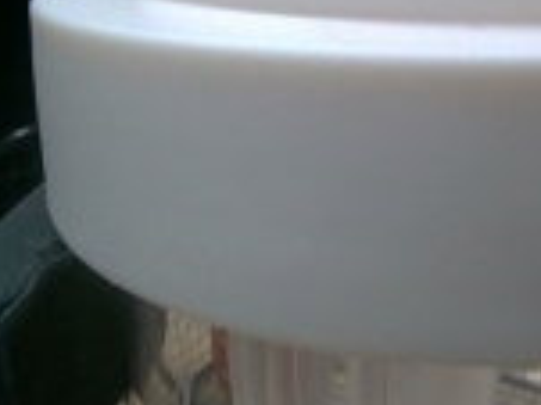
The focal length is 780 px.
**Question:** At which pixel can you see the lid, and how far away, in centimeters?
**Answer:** column 489, row 98, 4.5cm

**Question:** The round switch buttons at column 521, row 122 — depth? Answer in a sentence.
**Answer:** I can't spot any round switch buttons.

